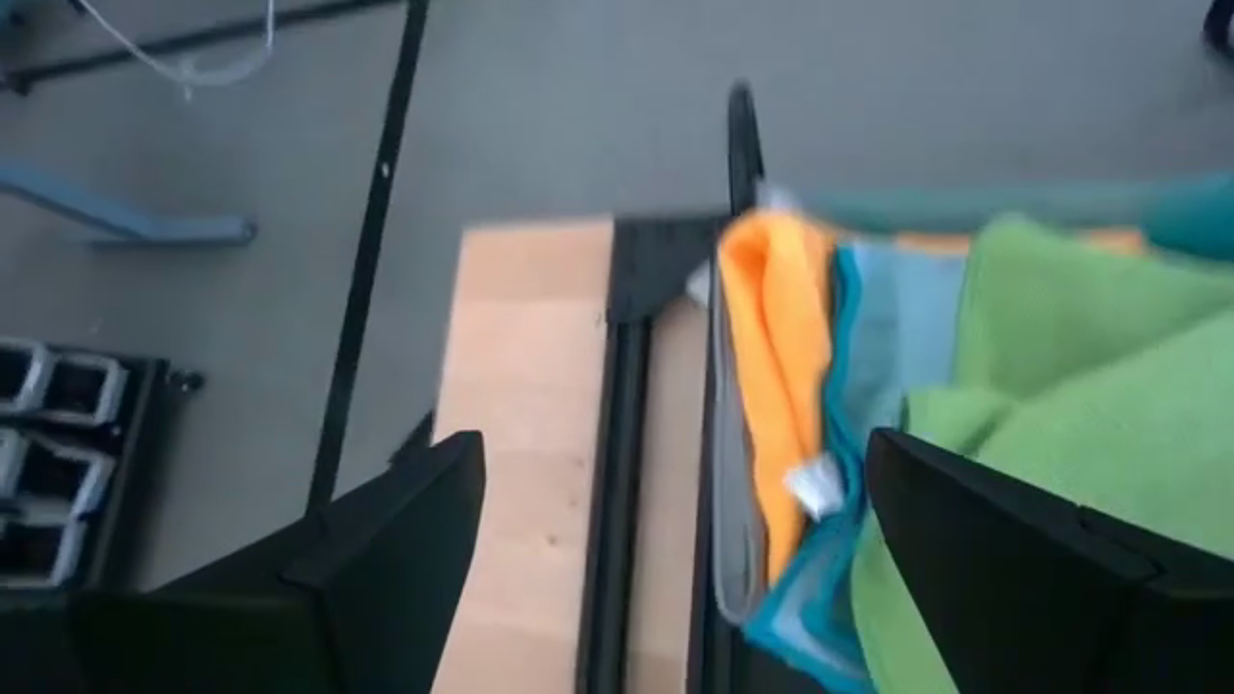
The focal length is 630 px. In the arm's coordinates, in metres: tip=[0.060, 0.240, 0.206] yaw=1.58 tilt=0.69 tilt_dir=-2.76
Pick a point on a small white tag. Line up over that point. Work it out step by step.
Small white tag: at (812, 480)
Spot straight below the gripper: (755, 502)
Error right in the image ~ 0.021 m
Error up in the image ~ 0.007 m
Image right, in the arm's axes = (cos(yaw), sin(yaw)) = (cos(1.58), sin(1.58)) = (-0.009, 1.000)
Image up, in the arm's axes = (-sin(yaw), cos(yaw)) = (-1.000, -0.009)
Move = error right * image right + error up * image up = 0.021 * (-0.009, 1.000) + 0.007 * (-1.000, -0.009) = (-0.007, 0.021) m
New position = tip + move = (0.060, 0.240) + (-0.007, 0.021) = (0.053, 0.261) m
Length of the move = sqrt((-0.007)**2 + 0.021**2) = 0.022 m
Lined up already (within 0.02 m)? 0.022 >= 0.02, so no
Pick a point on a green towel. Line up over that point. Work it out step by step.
Green towel: at (1086, 398)
Spot straight below the gripper: (755, 502)
Error right in the image ~ 0.108 m
Error up in the image ~ 0.029 m
Image right, in the arm's axes = (cos(yaw), sin(yaw)) = (cos(1.58), sin(1.58)) = (-0.009, 1.000)
Image up, in the arm's axes = (-sin(yaw), cos(yaw)) = (-1.000, -0.009)
Move = error right * image right + error up * image up = 0.108 * (-0.009, 1.000) + 0.029 * (-1.000, -0.009) = (-0.030, 0.108) m
New position = tip + move = (0.060, 0.240) + (-0.030, 0.108) = (0.030, 0.348) m
Length of the move = sqrt((-0.030)**2 + 0.108**2) = 0.112 m
Lined up already (within 0.02 m)? 0.112 >= 0.02, so no
